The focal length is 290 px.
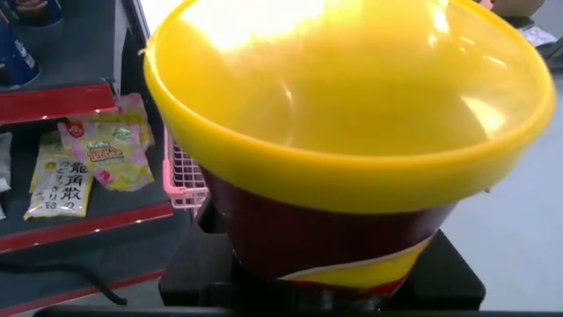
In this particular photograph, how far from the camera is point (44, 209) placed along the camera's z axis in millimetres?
698

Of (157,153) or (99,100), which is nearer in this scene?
(99,100)

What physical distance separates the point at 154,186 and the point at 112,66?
0.420m

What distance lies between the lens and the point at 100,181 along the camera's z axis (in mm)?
730

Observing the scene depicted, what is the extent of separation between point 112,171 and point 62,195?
146mm

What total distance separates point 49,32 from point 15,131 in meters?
0.519

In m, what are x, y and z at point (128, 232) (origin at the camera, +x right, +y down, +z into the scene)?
(-0.568, 0.283, 1.088)

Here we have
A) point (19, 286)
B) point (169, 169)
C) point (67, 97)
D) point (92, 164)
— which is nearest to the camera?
point (67, 97)

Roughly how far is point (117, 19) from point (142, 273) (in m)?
0.875

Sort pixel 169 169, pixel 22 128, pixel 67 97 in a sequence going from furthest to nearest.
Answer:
pixel 22 128 → pixel 169 169 → pixel 67 97

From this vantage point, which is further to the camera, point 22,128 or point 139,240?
point 139,240

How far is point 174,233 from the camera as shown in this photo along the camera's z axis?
1108 mm

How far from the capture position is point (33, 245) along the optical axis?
719 millimetres

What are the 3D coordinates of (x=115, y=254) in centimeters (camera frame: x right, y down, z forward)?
(-59.9, 35.6, 105.4)

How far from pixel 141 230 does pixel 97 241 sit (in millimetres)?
156

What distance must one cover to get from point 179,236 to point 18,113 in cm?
79.6

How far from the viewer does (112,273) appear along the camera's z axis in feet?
3.360

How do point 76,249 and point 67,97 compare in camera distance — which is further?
point 76,249

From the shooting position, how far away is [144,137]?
789 mm

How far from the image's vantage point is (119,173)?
2.335 feet

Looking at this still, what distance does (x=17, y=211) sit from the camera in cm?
70.5

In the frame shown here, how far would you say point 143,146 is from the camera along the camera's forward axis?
2.681 feet

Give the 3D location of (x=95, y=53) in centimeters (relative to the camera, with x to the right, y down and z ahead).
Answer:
(-28.2, -16.2, 44.0)
